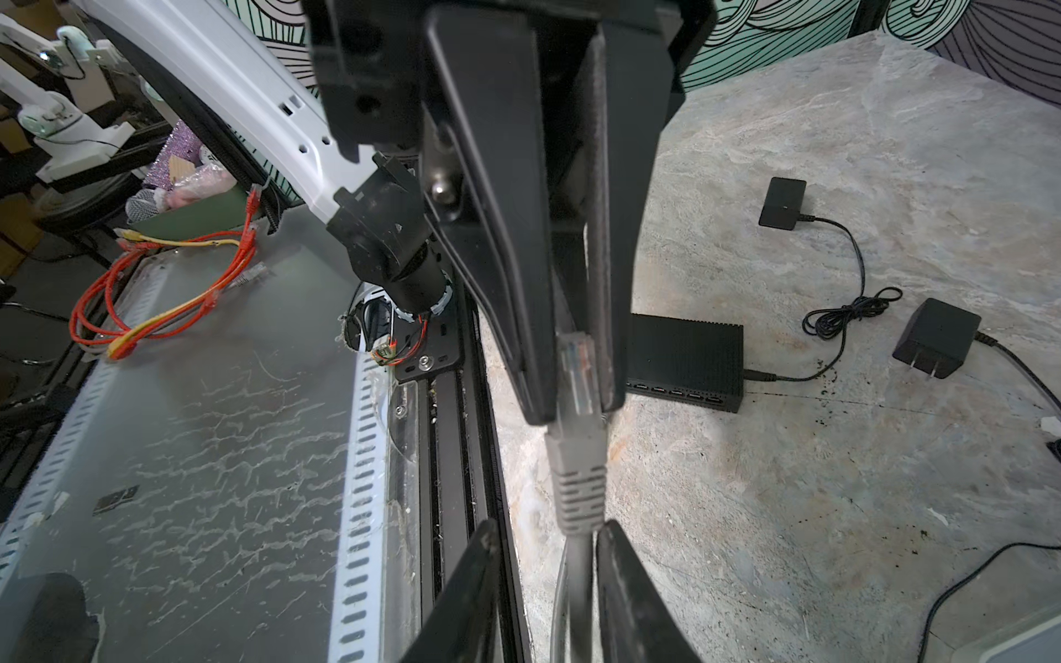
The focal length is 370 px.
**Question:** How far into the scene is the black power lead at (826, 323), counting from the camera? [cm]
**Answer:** 33.1 centimeters

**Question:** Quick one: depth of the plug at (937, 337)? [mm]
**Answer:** 288 millimeters

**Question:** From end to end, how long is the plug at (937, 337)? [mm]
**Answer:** 56 millimeters

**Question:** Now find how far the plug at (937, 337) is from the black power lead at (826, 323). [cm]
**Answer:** 7.0 centimeters

